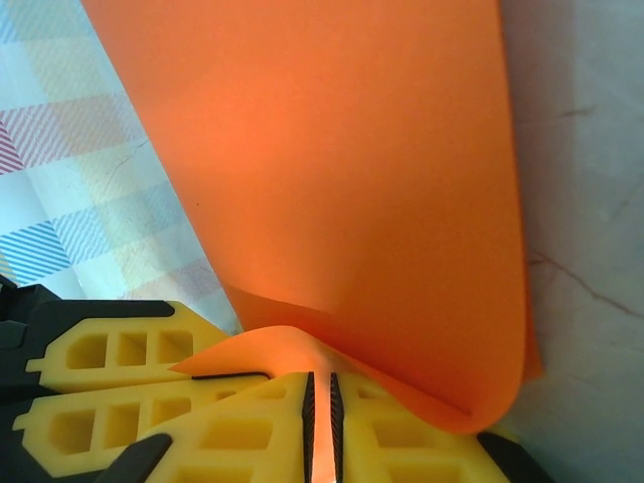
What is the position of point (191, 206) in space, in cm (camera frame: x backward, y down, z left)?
(-10.9, -1.0, 3.5)

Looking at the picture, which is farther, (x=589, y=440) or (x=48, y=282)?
(x=48, y=282)

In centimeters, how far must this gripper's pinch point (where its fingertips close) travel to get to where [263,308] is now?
2.7

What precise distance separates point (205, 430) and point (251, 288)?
45 mm

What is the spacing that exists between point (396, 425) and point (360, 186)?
0.136 feet

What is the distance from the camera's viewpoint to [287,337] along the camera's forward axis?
9.4cm

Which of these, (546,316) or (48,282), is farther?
(48,282)

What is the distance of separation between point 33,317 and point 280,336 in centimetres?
7.6

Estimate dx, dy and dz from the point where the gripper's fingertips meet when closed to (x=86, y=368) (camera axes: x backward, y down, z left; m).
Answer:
(-0.021, 0.002, 0.069)

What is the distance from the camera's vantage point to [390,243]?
0.206 ft

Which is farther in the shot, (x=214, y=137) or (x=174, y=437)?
(x=214, y=137)

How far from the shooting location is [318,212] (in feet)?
0.236

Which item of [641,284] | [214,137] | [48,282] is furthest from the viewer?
[48,282]

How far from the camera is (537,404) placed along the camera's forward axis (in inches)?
2.23

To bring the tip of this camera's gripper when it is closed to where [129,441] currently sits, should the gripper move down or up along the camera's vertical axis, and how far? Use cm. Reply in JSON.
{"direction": "down", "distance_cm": 1.8}

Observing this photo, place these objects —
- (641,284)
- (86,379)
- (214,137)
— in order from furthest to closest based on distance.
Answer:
(86,379), (214,137), (641,284)

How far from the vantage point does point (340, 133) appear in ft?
0.197

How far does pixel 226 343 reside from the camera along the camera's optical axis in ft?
0.343

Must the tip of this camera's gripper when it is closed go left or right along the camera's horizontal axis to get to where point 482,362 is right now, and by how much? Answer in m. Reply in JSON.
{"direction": "right", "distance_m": 0.023}

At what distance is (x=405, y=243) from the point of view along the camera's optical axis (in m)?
0.061

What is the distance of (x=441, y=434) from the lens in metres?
0.064

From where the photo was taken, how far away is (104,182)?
0.214 metres

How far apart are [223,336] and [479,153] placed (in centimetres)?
10.0

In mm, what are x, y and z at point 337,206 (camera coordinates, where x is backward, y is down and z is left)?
(-68, -6, -3)

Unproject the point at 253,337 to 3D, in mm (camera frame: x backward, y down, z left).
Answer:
(-100, 24, 16)

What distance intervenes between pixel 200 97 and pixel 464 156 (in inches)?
2.24

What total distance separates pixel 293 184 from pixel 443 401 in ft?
0.158
